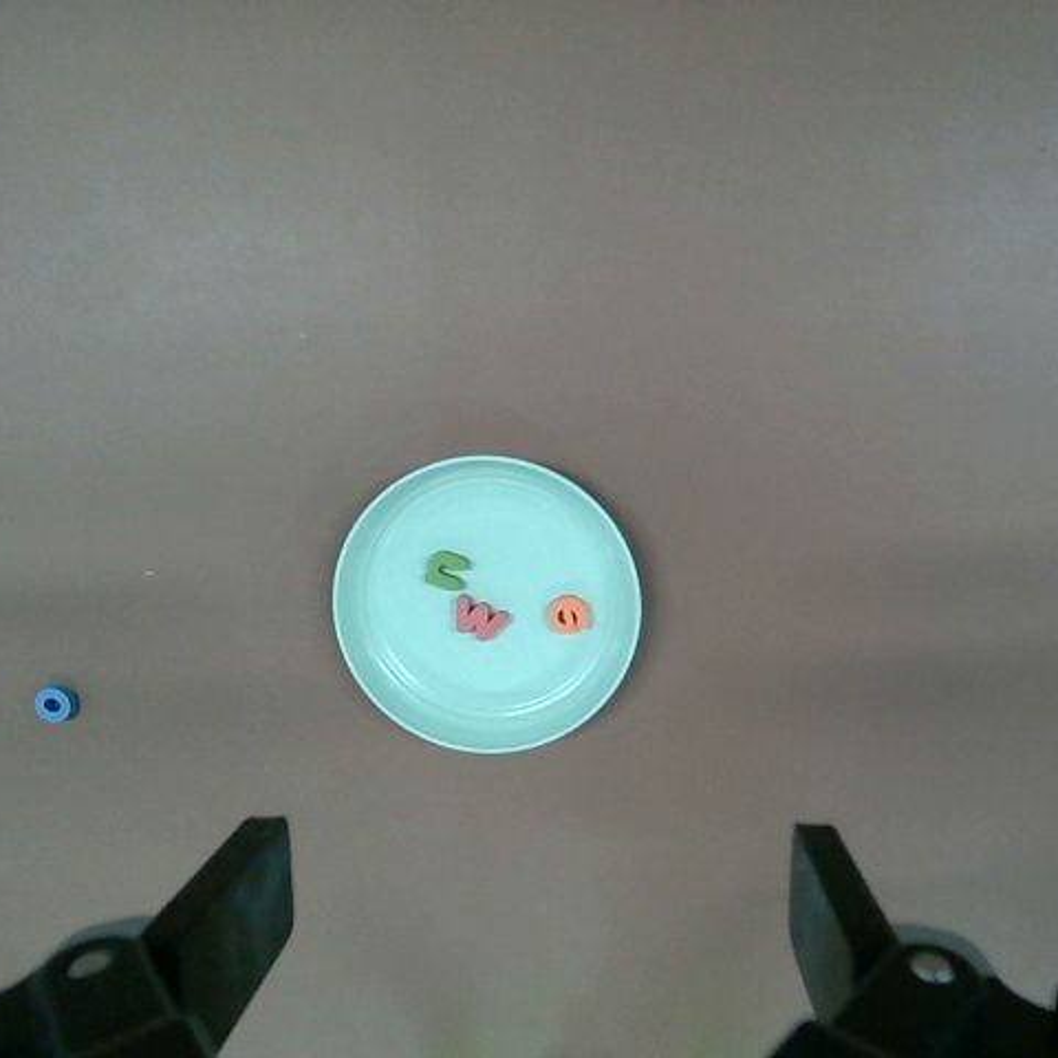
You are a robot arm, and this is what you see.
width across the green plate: 19.9 centimeters
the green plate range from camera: 57.7 centimeters
